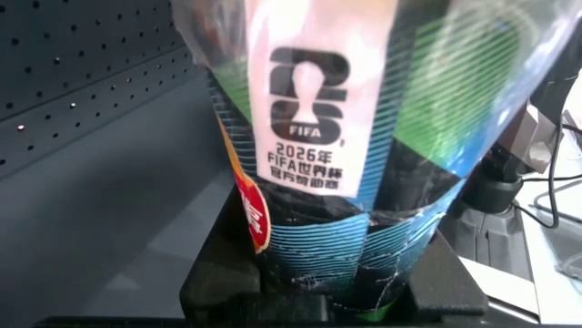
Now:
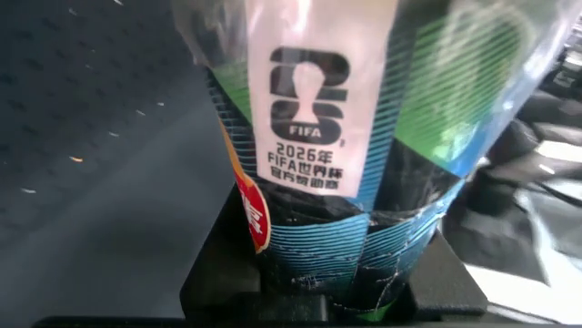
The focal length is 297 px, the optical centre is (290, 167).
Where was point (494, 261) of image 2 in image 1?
[492, 259]
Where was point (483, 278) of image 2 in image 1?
[479, 272]
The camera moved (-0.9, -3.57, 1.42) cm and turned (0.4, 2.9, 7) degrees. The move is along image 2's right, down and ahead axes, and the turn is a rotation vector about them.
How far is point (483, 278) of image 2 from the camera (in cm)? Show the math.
In image 1: (479, 272)
Lens distortion: small
Corrected for the turn = (479, 272) rotated by (-0.4, -2.9, -7) degrees = (470, 249)
Parallax in y = 249 - 278 = -29 px
Pixels from centre = 249 - 167 = 82 px
Depth = (focal length · move down - pixels from centre · move ahead) / parallax = (297 · (-3.57) - 82 · 1.42) / (-29) = (-1060.29 - 116.44) / (-29) = -1176.73 / (-29) = 40.6 cm
